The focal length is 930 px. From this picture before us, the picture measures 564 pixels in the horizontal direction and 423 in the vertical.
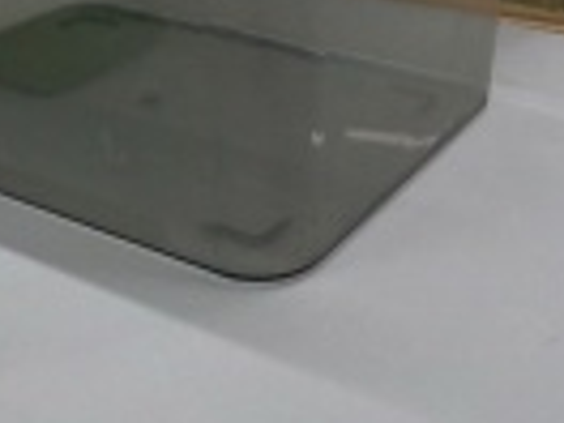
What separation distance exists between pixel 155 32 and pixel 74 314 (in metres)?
0.078

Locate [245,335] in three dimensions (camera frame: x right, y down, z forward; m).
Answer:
(-0.009, 0.032, 0.240)

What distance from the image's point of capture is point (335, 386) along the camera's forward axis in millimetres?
222

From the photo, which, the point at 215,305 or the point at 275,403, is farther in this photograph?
the point at 215,305

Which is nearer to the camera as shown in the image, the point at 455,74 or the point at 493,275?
the point at 493,275

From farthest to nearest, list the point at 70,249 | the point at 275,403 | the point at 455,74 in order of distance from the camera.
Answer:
the point at 455,74 → the point at 70,249 → the point at 275,403

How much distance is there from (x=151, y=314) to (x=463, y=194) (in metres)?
0.112

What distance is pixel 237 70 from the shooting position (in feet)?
0.754

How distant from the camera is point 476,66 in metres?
0.330

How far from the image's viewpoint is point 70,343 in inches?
9.36

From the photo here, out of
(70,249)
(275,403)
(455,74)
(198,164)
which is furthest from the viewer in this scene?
(455,74)

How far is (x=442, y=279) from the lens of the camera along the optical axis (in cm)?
26.0

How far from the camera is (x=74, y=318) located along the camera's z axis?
247 millimetres

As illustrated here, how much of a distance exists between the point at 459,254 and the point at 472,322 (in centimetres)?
3.3

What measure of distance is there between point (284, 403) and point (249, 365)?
16mm

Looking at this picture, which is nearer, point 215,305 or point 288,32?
point 288,32

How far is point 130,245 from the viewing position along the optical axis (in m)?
0.277

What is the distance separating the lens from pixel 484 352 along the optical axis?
233mm

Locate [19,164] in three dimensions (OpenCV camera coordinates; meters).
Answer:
(-0.081, -0.015, 0.289)

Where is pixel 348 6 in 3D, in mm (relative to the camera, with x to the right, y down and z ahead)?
(17, -52, 234)

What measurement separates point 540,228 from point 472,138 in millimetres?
61

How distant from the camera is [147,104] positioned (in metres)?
0.247

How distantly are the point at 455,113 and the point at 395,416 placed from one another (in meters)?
0.142
